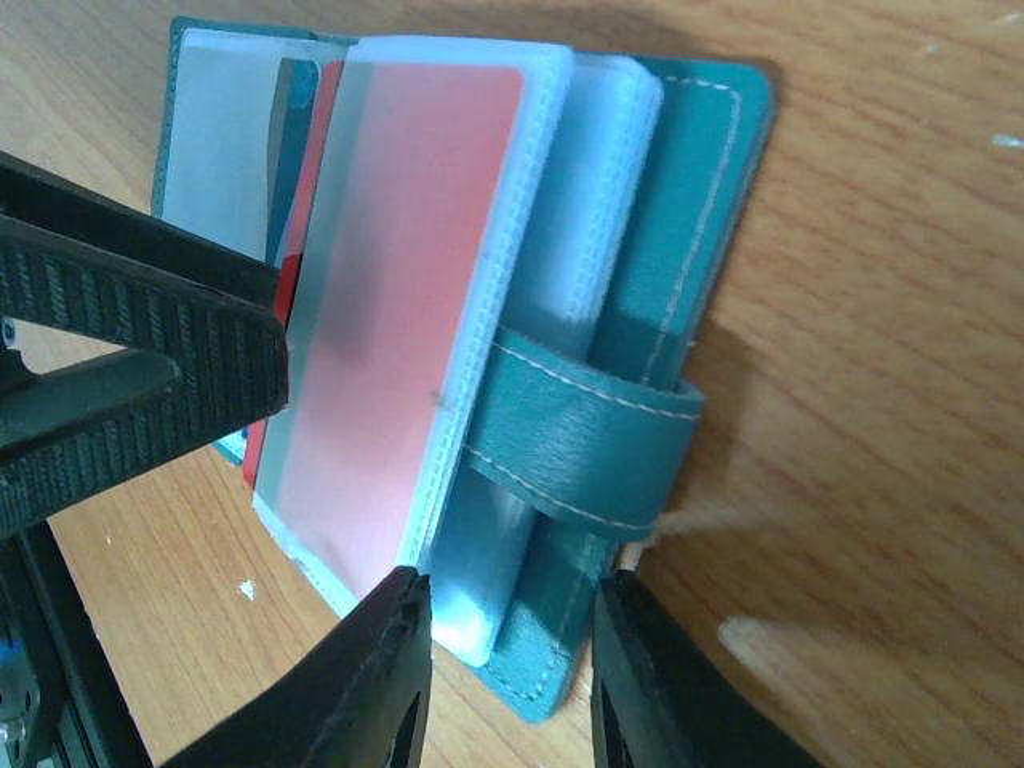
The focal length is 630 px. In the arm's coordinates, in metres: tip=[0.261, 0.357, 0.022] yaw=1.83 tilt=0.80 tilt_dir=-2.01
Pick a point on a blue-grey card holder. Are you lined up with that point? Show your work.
Blue-grey card holder: at (584, 439)
Where the gripper would land if lowered vertically: (523, 593)
Offset right in the image ≈ 0.016 m
Offset up in the image ≈ 0.026 m
Image right, in the arm's axes = (cos(yaw), sin(yaw)) = (cos(1.83), sin(1.83)) = (-0.256, 0.967)
Image up, in the arm's axes = (-sin(yaw), cos(yaw)) = (-0.967, -0.256)
Move = offset right × image right + offset up × image up = 0.016 × (-0.256, 0.967) + 0.026 × (-0.967, -0.256) = (-0.029, 0.009) m
Goal = tip + move = (0.261, 0.357) + (-0.029, 0.009) = (0.232, 0.366) m
Length of the move = √((-0.029)² + 0.009²) = 0.030 m
Lined up (within 0.02 m)? 0.030 ≥ 0.02, so no
